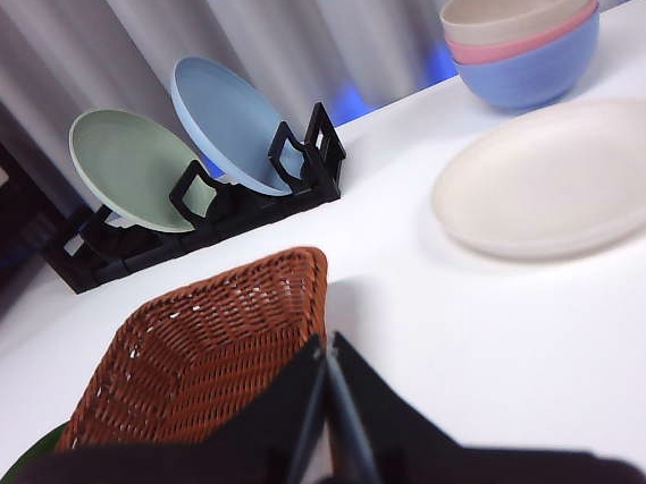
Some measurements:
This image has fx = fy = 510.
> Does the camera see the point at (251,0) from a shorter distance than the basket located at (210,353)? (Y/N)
N
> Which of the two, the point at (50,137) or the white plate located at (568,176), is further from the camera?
The point at (50,137), I'd say.
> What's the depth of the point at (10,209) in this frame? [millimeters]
Close to 843 mm.
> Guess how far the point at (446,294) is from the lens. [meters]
I'd say 0.394 m.
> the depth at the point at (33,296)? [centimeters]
The point at (33,296) sits about 79.2 cm away.
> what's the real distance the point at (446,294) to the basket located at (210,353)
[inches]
Close to 8.2 in.
